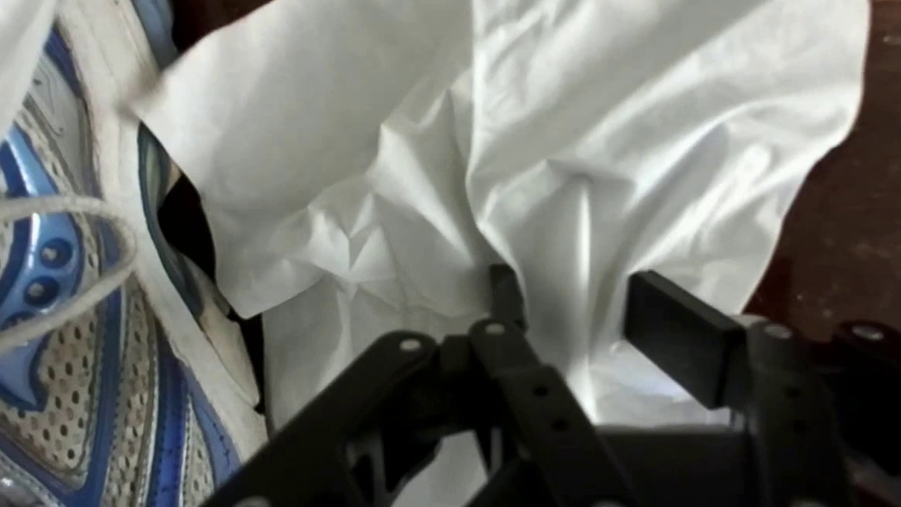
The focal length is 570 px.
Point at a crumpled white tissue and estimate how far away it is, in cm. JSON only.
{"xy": [642, 102], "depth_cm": 13.6}
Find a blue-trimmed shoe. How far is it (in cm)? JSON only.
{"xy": [122, 366], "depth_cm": 15.7}
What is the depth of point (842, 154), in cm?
14.9
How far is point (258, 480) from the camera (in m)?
0.083
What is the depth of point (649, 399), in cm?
15.9
